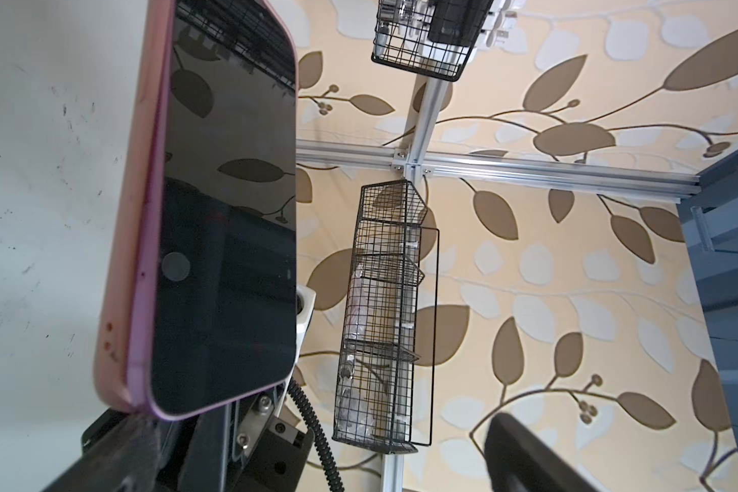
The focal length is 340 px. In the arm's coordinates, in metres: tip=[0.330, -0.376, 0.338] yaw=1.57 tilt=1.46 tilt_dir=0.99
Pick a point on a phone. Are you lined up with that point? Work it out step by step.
Phone: at (196, 344)
Where the gripper would land, going straight down: (208, 414)
Gap right in the image ≈ 0.015 m (measured parallel to the ground, though from here the point appears left of the landing spot)
Gap up in the image ≈ 0.012 m
Image right, in the arm's axes = (cos(yaw), sin(yaw)) = (cos(1.57), sin(1.57)) = (0.001, 1.000)
Image up, in the arm's axes = (-sin(yaw), cos(yaw)) = (-1.000, 0.001)
Move = gap right * image right + gap up * image up = 0.015 * (0.001, 1.000) + 0.012 * (-1.000, 0.001) = (-0.012, 0.015) m
New position = tip + move = (0.330, -0.376) + (-0.012, 0.015) = (0.318, -0.361) m
Length of the move = sqrt((-0.012)^2 + 0.015^2) = 0.019 m
Lined up (within 0.02 m)? 0.019 < 0.02, so yes
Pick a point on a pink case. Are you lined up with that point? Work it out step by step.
Pink case: at (142, 308)
Where the gripper would land, going straight down: (208, 414)
Gap right in the image ≈ 0.019 m (measured parallel to the ground, though from here the point appears left of the landing spot)
Gap up in the image ≈ 0.026 m
Image right, in the arm's axes = (cos(yaw), sin(yaw)) = (cos(1.57), sin(1.57)) = (0.001, 1.000)
Image up, in the arm's axes = (-sin(yaw), cos(yaw)) = (-1.000, 0.001)
Move = gap right * image right + gap up * image up = 0.019 * (0.001, 1.000) + 0.026 * (-1.000, 0.001) = (-0.026, 0.019) m
New position = tip + move = (0.330, -0.376) + (-0.026, 0.019) = (0.304, -0.357) m
Length of the move = sqrt((-0.026)^2 + 0.019^2) = 0.032 m
Lined up (within 0.02 m)? 0.032 >= 0.02, so no
